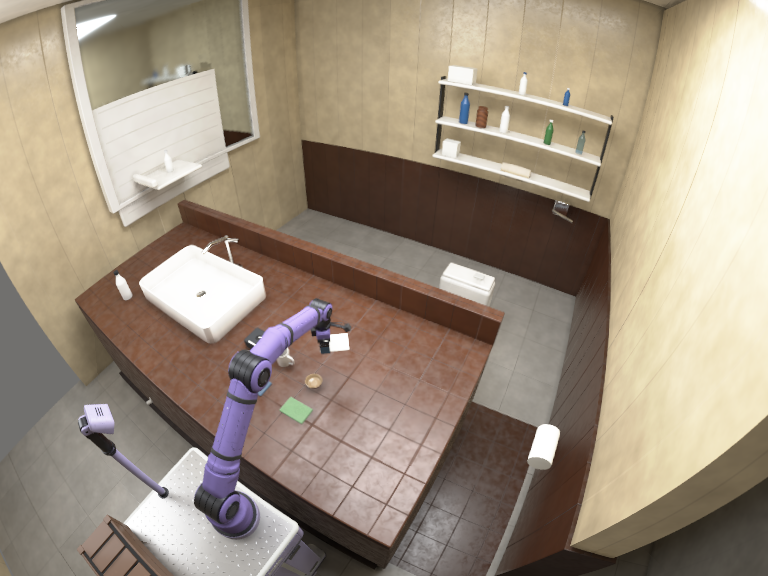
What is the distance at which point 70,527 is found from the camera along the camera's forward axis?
5.035ft

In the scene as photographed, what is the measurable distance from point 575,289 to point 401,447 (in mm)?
2837

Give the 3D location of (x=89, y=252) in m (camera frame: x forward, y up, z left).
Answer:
(2.233, 0.276, 2.286)

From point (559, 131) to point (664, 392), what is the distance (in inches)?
98.45

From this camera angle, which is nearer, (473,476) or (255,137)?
(473,476)

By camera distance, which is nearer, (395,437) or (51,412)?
(395,437)

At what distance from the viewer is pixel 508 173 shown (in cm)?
277.6

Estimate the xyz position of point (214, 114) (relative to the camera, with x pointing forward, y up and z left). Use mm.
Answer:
(2788, 1531, 1495)

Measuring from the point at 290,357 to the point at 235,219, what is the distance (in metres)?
1.265

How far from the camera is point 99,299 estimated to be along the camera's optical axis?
2.042 m

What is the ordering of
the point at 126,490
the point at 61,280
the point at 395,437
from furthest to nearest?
the point at 61,280 → the point at 126,490 → the point at 395,437

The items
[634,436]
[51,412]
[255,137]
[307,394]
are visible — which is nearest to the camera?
[634,436]

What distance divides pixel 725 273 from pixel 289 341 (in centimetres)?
133.0

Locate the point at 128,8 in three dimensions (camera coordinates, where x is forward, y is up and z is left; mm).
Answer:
(1629, 1966, 1797)

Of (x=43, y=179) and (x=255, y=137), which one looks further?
(x=255, y=137)

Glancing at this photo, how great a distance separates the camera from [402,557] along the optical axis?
5.722 feet

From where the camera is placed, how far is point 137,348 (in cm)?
175.9

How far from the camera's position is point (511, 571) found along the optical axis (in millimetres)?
1438

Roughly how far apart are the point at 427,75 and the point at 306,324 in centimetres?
274.9

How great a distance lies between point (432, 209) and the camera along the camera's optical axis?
3798 mm

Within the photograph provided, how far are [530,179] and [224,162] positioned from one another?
2713 millimetres

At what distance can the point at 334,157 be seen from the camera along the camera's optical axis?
4.011 metres

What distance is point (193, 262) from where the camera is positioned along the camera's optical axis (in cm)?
232.8
